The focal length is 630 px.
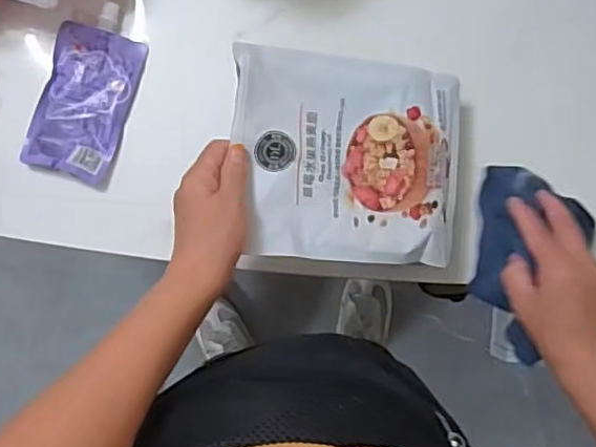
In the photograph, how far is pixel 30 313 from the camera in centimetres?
135.4

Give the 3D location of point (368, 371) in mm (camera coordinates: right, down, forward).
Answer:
(48, 107, 472)

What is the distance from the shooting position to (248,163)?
484 mm

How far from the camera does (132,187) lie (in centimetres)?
68.6

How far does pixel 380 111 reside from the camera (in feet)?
1.74

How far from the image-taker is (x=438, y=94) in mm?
552

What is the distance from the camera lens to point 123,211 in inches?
26.90

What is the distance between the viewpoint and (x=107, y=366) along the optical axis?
0.39 meters

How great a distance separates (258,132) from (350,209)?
0.329 feet

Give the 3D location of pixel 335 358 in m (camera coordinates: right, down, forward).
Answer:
(0.025, 0.101, 0.488)

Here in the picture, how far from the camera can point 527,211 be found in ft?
1.85

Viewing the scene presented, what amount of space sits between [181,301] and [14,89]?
1.101 ft

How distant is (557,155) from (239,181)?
377 millimetres

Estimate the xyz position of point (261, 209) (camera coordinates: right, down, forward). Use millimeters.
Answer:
(-31, -12, 490)

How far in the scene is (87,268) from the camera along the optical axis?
1356mm
